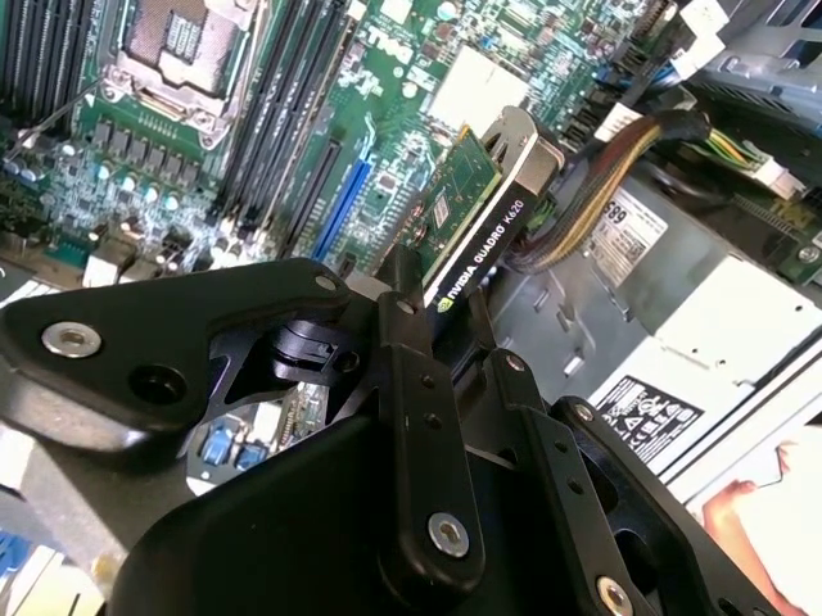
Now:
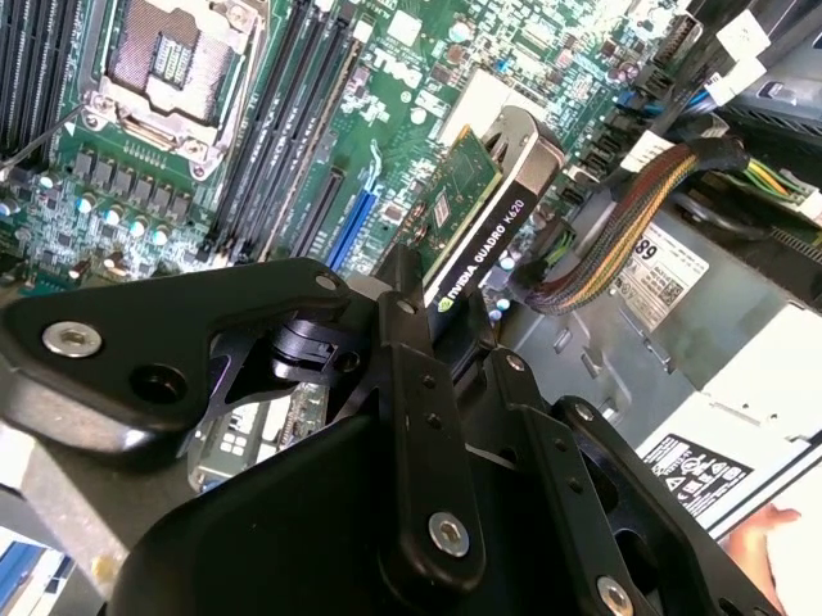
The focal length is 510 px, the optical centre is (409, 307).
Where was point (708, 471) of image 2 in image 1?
[663, 412]
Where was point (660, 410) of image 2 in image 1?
[618, 354]
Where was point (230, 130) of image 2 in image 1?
[236, 102]
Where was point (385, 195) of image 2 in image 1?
[380, 165]
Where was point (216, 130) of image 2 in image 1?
[223, 102]
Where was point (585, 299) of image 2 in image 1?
[558, 258]
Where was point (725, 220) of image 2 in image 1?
[689, 186]
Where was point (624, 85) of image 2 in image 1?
[603, 61]
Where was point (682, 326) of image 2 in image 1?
[642, 280]
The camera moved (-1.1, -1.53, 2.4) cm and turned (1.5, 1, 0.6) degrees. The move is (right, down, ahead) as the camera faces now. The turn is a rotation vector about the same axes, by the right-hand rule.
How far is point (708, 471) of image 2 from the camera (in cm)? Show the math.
Same point in image 1: (663, 412)
Lens distortion: small
Corrected for the turn = (663, 412) rotated by (-1.5, -1, -0.6) degrees = (655, 422)
Parallax in x = 655 - 708 = -53 px
Pixels from centre = 655 - 409 = 246 px
Depth = (focal length * move right - pixels from centre * move ahead) / parallax = (510 * (-1.1) - 246 * 2.4) / (-53) = (-561 - 590.4) / (-53) = -1151.4 / (-53) = 21.7 cm
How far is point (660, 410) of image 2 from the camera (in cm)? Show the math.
Same point in image 1: (618, 354)
Lens distortion: small
Corrected for the turn = (618, 354) rotated by (-1.5, -1, -0.6) degrees = (609, 365)
Parallax in x = 609 - 660 = -51 px
Pixels from centre = 609 - 409 = 200 px
Depth = (focal length * move right - pixels from centre * move ahead) / parallax = (510 * (-1.1) - 200 * 2.4) / (-51) = (-561 - 480) / (-51) = -1041 / (-51) = 20.4 cm
